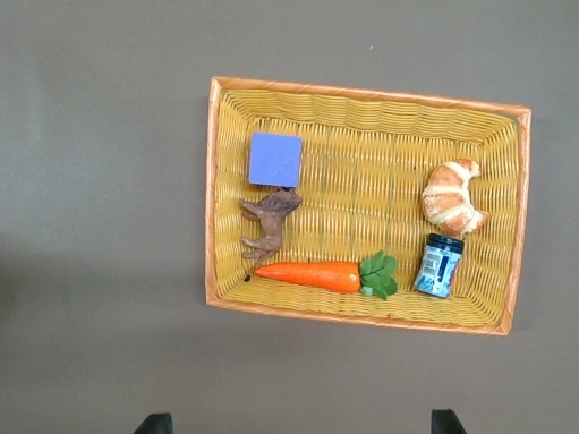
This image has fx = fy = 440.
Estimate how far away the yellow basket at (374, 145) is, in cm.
54.3
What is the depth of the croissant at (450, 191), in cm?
55.9
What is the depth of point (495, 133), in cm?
56.0
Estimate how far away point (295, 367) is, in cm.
62.2
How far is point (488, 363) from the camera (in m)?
0.621
